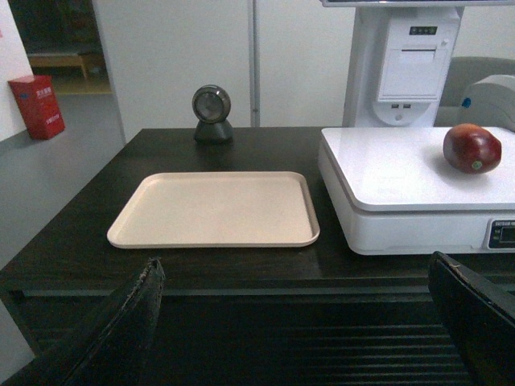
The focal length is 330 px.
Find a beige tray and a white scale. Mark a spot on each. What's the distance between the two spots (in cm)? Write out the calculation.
Beige tray: at (233, 208), depth ≈ 53.8 cm
White scale: at (397, 220), depth ≈ 38.5 cm
Difference in the image plane ≈ 20.9 cm
Depth difference = 53.8 - 38.5 = 15.3 cm
Total distance = √(difference in the image plane² + depth difference²) = √(20.9² + 15.3²) = 25.9 cm
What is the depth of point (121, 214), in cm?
50.6
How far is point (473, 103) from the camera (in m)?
0.70
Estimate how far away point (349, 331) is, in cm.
42.3
